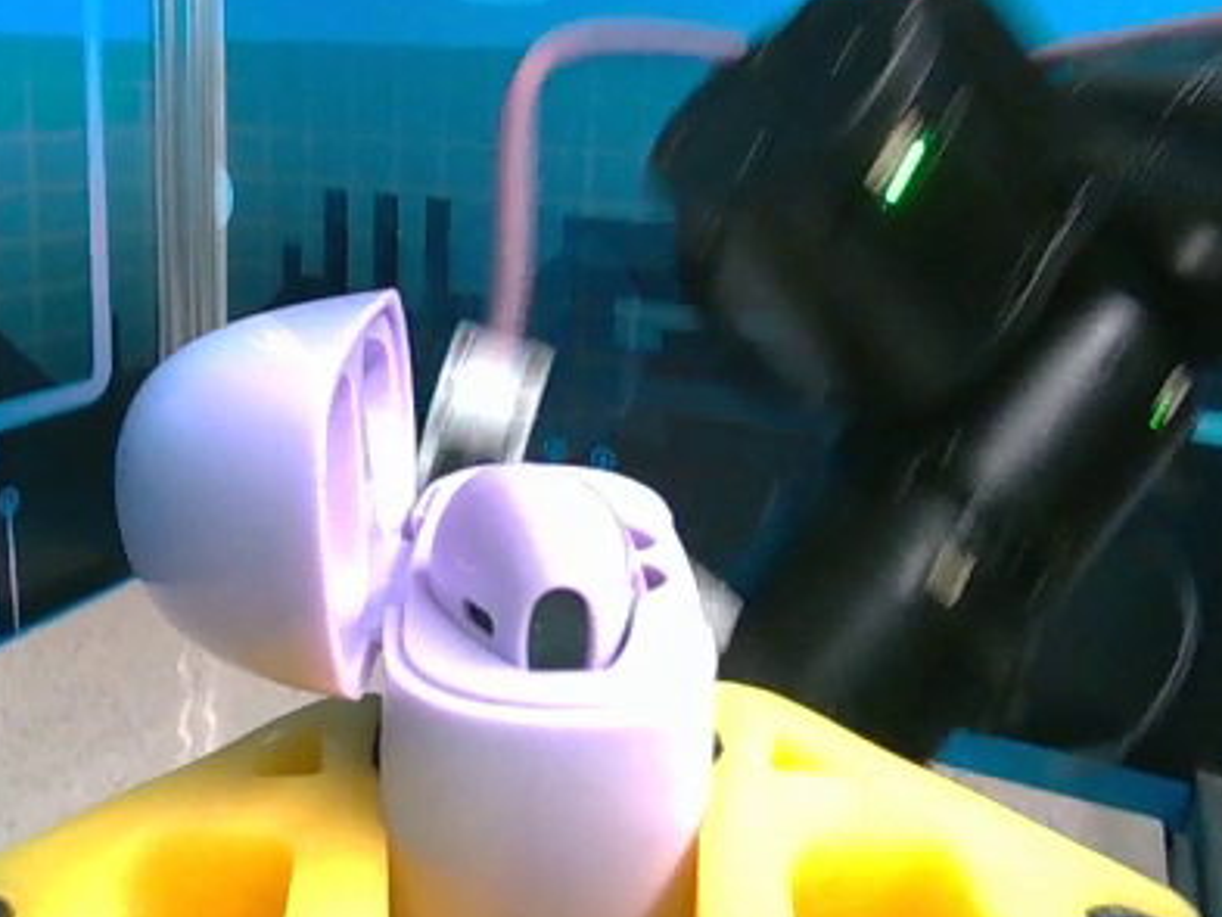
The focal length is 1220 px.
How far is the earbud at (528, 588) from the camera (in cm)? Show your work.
Real size ≈ 1.2 cm
Endpoints: (528, 467), (528, 669)
Size in the image = 669 − 467 = 202 px
Distance = focal length × real size ÷ size in the image = 1220 × 1.2 ÷ 202 = 7.2 cm
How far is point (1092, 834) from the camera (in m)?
0.642
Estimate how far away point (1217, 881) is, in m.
0.606
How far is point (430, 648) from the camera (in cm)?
6.7
